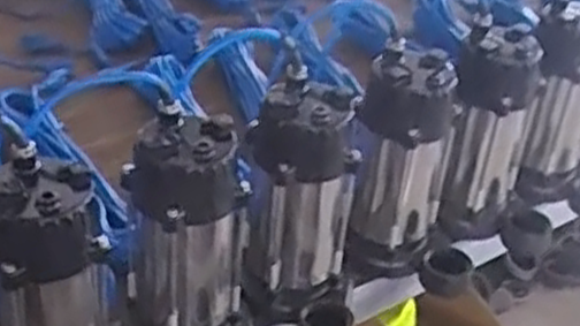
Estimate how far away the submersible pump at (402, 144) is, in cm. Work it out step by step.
Opposite edges: (404, 38), (359, 277)
Actual size ≈ 25.0 cm
Size in pixels = sqrt((404 - 359)^2 + (277 - 38)^2) = 243 px
Focal length ≈ 920 px
Depth = focal length * actual size / size in pixels = 920 * 25.0 / 243 = 94.7 cm
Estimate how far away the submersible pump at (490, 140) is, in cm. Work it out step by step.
Opposite edges: (490, 14), (464, 238)
Actual size ≈ 25.2 cm
Size in pixels = sqrt((490 - 464)^2 + (238 - 14)^2) = 226 px
Depth = focal length * actual size / size in pixels = 920 * 25.2 / 226 = 102.6 cm
